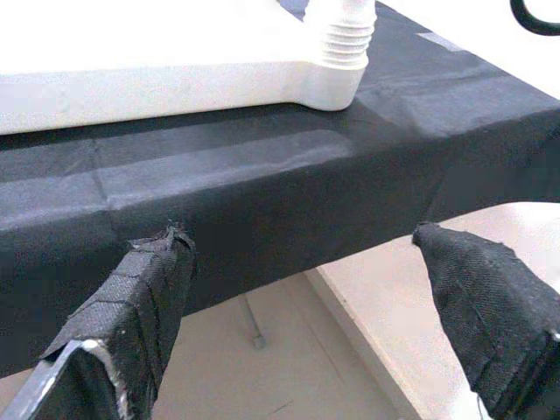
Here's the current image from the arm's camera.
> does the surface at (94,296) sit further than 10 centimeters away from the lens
no
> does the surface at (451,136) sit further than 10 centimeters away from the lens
yes
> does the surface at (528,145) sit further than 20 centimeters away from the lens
yes
